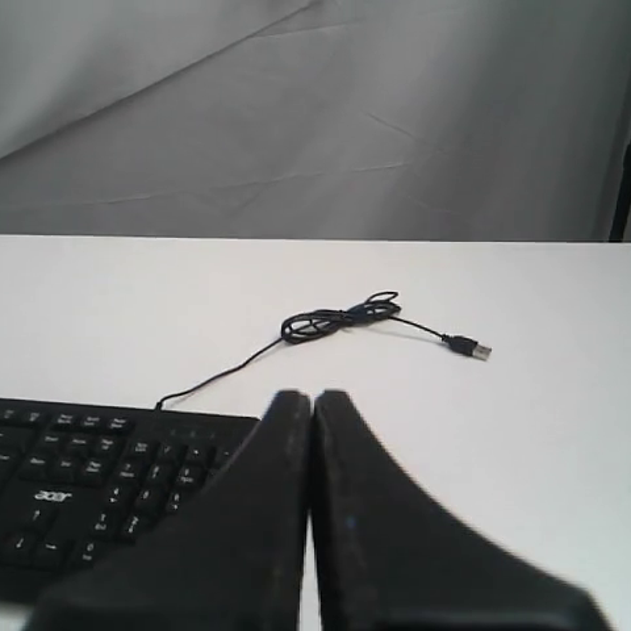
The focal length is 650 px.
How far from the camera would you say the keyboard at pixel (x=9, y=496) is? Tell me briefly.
Roughly 39.8 centimetres.
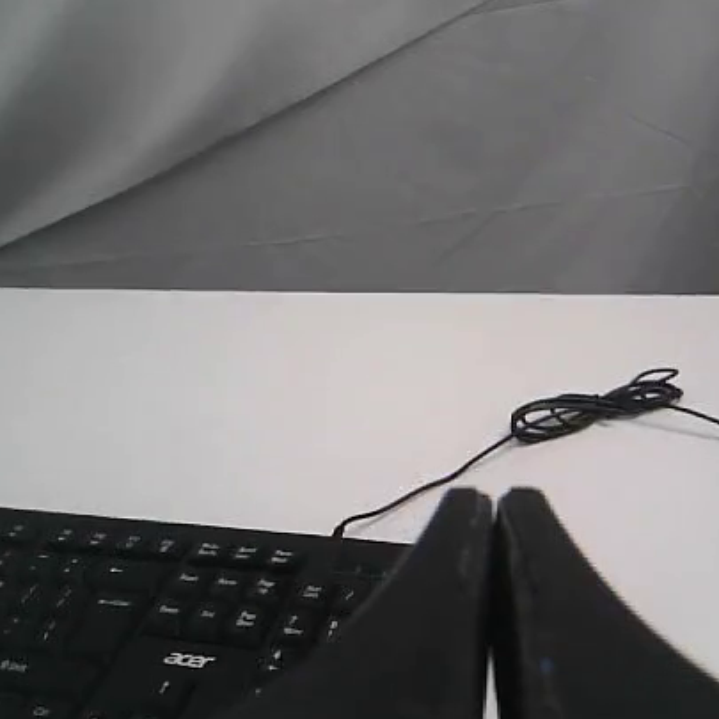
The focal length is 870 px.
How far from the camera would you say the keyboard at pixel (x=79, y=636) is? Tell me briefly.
Roughly 39.1 centimetres.
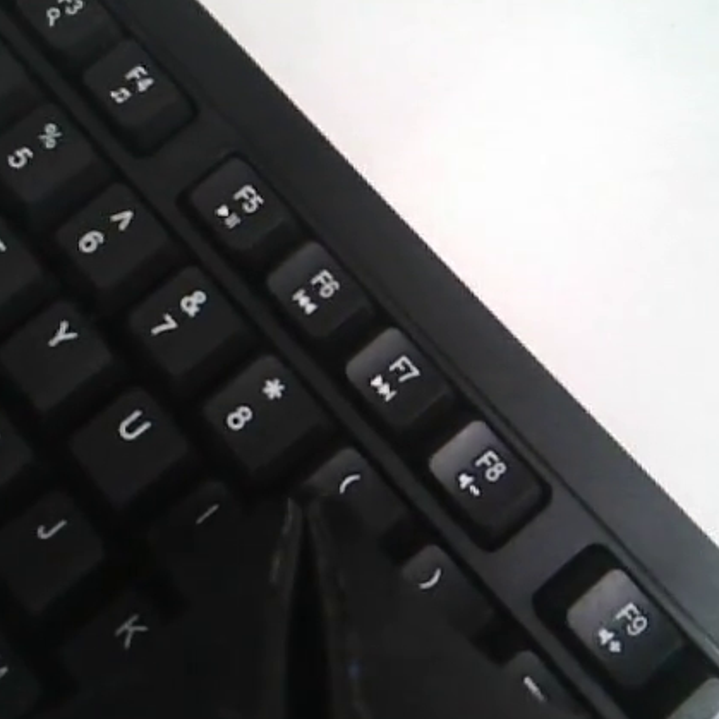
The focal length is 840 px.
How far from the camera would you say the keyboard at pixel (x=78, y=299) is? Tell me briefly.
Roughly 13.7 centimetres.
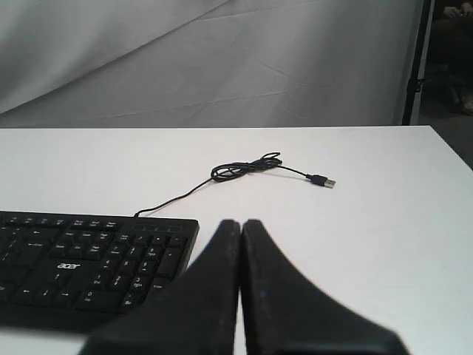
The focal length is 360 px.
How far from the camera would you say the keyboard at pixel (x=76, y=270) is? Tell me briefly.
Roughly 35.5 centimetres.
